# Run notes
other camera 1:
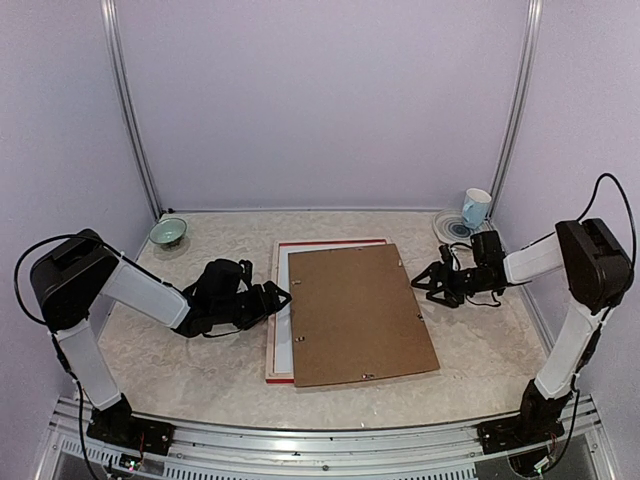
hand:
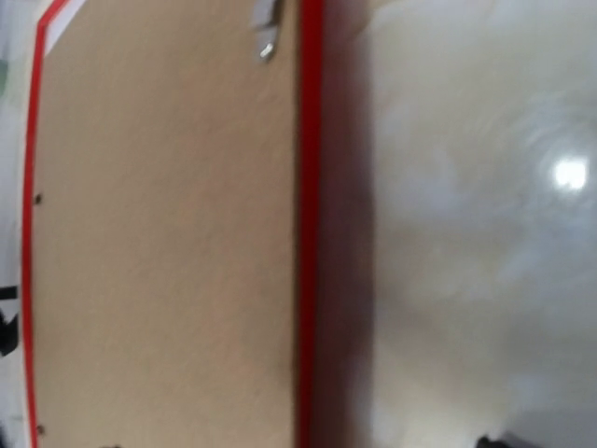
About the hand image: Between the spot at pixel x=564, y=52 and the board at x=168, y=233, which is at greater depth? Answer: The board at x=168, y=233.
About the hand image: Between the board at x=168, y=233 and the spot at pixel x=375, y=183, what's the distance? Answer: Approx. 8cm.
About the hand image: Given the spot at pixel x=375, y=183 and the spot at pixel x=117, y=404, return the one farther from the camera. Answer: The spot at pixel x=117, y=404.
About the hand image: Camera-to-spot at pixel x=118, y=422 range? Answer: Approx. 21cm.
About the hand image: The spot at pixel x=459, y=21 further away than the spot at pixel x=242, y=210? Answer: Nope.
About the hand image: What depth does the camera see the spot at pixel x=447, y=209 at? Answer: Approx. 10cm.
